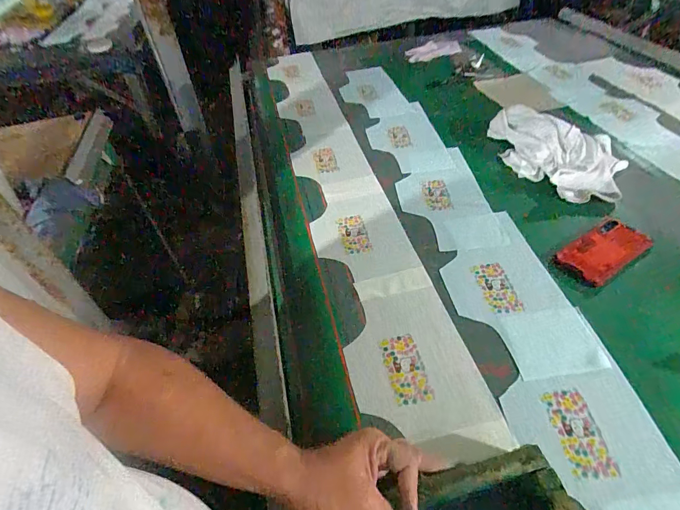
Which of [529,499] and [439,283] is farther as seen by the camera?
[439,283]

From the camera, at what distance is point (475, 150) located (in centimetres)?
91.8

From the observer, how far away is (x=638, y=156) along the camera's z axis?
2.737ft

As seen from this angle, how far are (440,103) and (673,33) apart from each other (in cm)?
161.4

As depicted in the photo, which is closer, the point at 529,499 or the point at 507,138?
the point at 529,499

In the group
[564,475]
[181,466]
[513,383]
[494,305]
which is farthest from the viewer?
[494,305]

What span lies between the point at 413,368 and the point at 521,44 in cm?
154.2

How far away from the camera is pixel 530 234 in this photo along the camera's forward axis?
798 millimetres

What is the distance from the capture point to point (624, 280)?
620 mm

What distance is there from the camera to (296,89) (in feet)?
3.97

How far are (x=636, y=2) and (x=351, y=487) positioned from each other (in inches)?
102.39

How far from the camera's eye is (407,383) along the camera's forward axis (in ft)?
1.69

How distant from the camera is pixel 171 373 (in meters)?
0.40

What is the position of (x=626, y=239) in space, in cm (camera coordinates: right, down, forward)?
(48.9, -2.7, 65.5)

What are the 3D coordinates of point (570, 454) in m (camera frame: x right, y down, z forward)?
(0.267, 0.231, 0.445)

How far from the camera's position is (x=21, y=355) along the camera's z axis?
0.26 m

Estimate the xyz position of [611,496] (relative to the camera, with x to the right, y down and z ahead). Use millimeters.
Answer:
(292, 259, 414)

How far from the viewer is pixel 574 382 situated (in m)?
0.50

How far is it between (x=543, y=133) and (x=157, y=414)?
0.89 meters

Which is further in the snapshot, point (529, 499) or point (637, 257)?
point (637, 257)

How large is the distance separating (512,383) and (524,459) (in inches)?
4.79

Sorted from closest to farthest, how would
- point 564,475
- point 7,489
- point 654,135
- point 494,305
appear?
point 7,489
point 564,475
point 494,305
point 654,135

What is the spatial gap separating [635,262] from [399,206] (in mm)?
410
